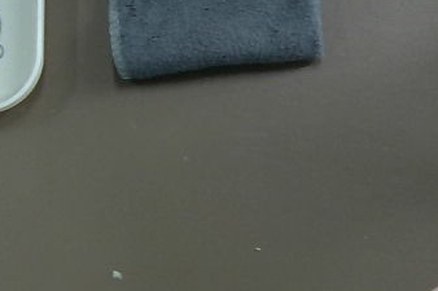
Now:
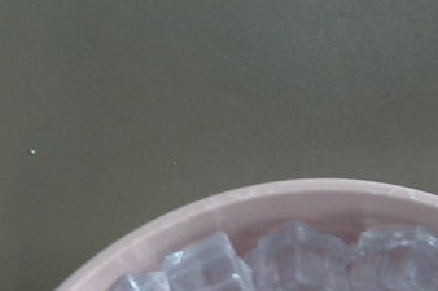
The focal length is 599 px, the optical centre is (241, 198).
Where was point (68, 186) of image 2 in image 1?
[289, 271]
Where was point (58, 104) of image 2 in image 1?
[268, 210]
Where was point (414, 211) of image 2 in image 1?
out of view
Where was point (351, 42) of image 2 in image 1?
out of view
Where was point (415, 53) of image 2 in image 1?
out of view
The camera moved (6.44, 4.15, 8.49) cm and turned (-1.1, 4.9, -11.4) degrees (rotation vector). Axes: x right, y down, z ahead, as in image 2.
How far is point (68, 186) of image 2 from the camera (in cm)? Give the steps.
In image 1: (289, 271)
Lens distortion: small
Without the rotation = (289, 271) rotated by (1.1, -4.9, 11.4) degrees = (224, 262)
Shift in x = 224 - 68 = 156 px
Pixels from centre = 224 - 241 = -17 px
Depth = (focal length * move right - pixels from centre * move ahead) / shift = (599 * 6.44 - (-17) * 8.49) / 156 = (3857.56 - (-144.33)) / 156 = 4001.89 / 156 = 25.7 cm
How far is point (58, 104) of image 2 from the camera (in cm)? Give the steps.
In image 1: (268, 210)
Lens distortion: small
Without the rotation = (268, 210) rotated by (1.1, -4.9, 11.4) degrees = (215, 199)
Shift in x = 215 - 58 = 157 px
Pixels from centre = 215 - 241 = -26 px
Depth = (focal length * move right - pixels from centre * move ahead) / shift = (599 * 6.44 - (-26) * 8.49) / 157 = (3857.56 - (-220.74)) / 157 = 4078.3 / 157 = 26.0 cm
